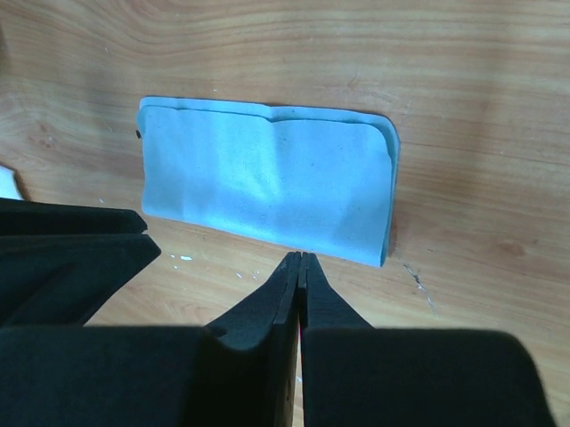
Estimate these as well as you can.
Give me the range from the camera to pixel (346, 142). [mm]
159 millimetres
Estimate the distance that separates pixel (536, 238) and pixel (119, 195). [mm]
226 millimetres
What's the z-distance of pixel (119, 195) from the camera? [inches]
9.7 inches
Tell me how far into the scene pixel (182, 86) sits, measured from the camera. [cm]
19.0 centimetres
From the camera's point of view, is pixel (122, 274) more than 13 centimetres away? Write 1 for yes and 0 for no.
1
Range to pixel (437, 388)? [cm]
2.9 centimetres
